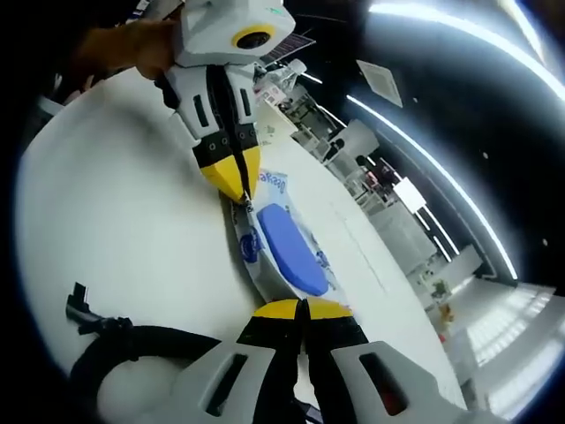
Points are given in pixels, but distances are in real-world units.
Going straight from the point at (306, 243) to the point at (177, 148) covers 7.0 inches.
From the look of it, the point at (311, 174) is 22.4 inches from the camera.
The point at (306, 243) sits 8.5 inches from the camera.
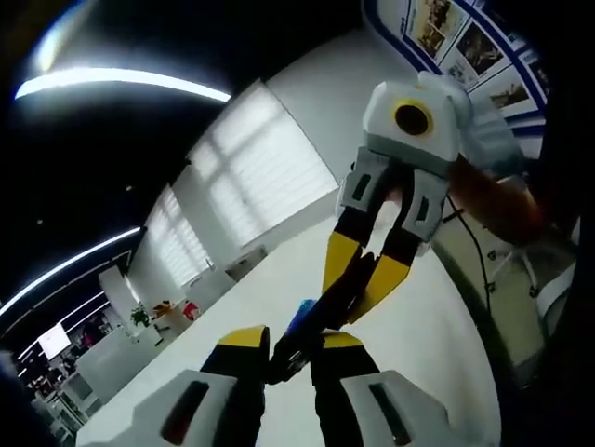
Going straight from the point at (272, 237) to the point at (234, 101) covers 78.0 inches.
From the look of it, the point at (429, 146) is 3.9 inches from the camera.
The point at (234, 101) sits 84.5 inches from the camera.
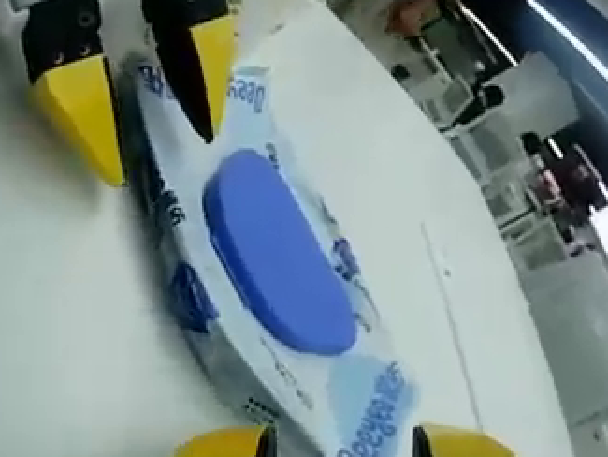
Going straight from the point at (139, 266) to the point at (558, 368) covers 41.6 inches.
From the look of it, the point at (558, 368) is 32.9 inches from the camera.
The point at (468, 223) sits 25.3 inches from the camera.
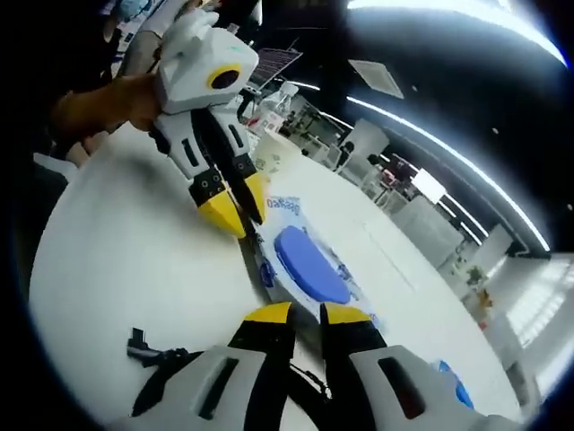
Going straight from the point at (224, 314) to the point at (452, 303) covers 30.6 inches.
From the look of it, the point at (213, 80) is 3.9 inches from the camera.
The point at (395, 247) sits 22.1 inches from the camera.
